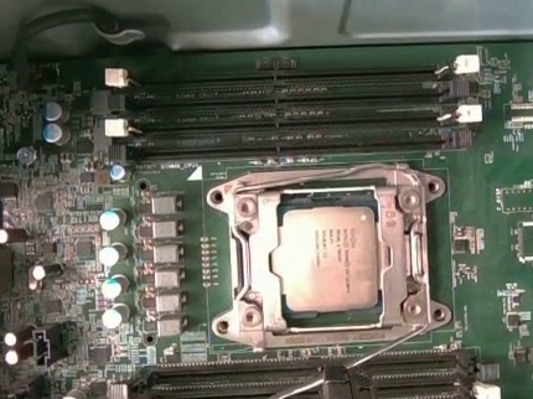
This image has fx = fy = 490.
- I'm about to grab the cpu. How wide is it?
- Approx. 1.8 in.
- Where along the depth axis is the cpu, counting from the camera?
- Approx. 8.1 in.
